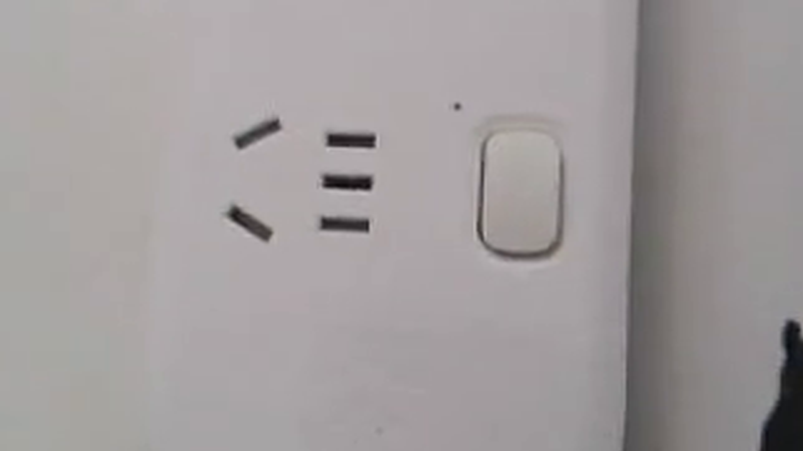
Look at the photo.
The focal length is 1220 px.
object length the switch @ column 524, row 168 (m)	0.018
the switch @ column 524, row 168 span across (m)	0.012
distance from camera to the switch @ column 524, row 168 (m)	0.175
